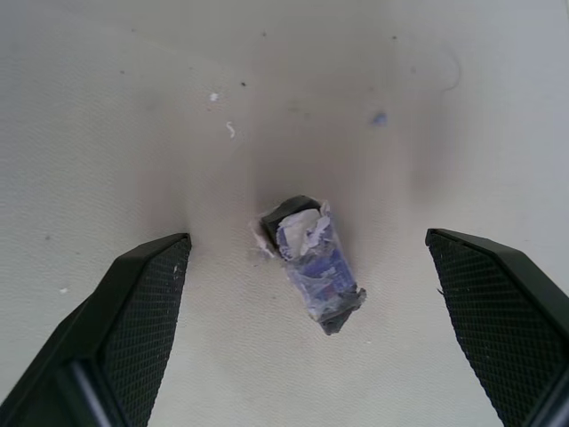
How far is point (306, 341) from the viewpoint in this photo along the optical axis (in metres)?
0.110

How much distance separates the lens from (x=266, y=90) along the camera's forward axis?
3.89 inches

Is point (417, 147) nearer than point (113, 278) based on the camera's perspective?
No

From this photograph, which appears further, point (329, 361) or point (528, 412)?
point (329, 361)

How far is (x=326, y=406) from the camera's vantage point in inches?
4.49

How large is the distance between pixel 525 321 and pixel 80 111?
108 millimetres

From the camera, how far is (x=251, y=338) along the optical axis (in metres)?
0.106

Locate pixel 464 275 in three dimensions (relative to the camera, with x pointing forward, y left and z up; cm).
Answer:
(8.3, -4.4, -1.5)

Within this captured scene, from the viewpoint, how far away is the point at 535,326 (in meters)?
0.061

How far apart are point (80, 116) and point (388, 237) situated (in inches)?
3.69

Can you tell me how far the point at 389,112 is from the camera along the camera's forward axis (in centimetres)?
10.9

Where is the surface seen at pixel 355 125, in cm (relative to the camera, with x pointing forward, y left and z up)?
(10.7, -2.3, 2.6)

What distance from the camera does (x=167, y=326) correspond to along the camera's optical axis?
0.272 feet

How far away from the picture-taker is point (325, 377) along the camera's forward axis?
11.3 cm

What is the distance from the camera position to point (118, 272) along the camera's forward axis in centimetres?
6.8

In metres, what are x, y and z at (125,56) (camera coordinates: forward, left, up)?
(0.089, 0.039, 0.040)

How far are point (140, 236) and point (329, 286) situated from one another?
5.3cm

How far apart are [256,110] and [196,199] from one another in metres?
0.030

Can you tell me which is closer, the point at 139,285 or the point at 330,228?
the point at 139,285

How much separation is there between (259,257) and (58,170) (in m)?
0.057
